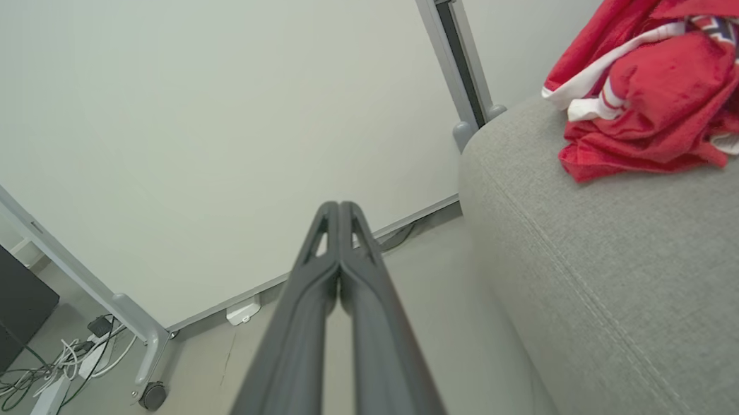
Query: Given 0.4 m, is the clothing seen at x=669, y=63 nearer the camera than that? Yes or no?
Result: Yes.
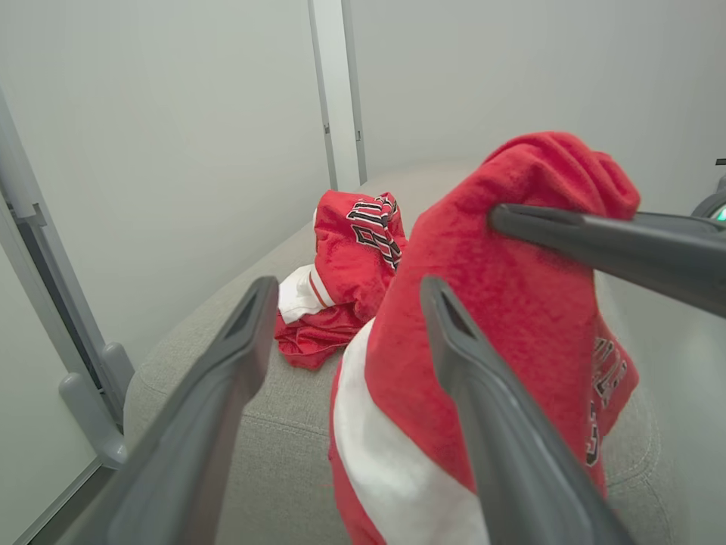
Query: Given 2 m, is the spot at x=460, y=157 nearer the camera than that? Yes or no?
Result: Yes.
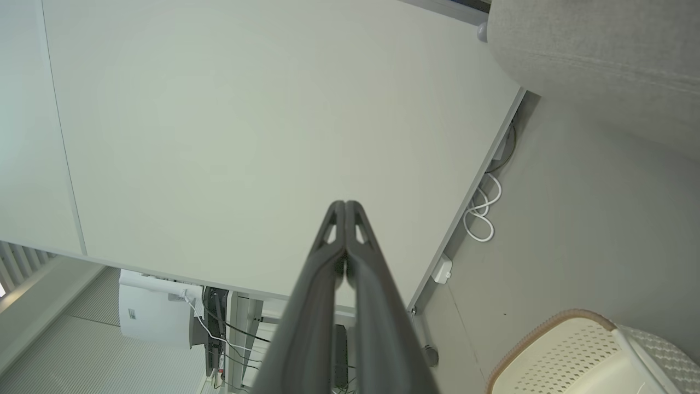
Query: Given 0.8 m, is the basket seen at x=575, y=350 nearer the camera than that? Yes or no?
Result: Yes.
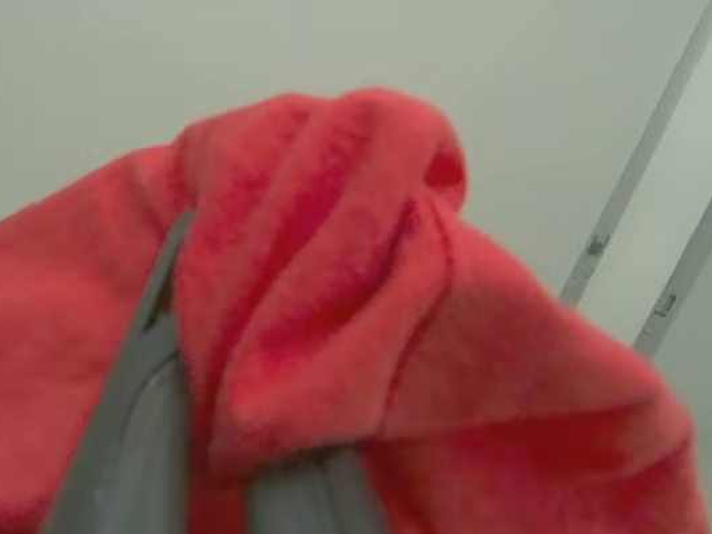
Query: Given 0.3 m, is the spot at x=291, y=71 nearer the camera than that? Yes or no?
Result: No.
